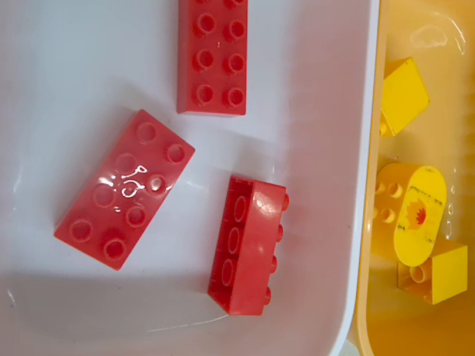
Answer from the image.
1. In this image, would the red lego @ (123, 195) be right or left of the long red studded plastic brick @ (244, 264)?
left
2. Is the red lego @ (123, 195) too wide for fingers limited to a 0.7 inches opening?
Yes
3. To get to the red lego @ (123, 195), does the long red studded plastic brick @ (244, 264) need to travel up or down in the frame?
up
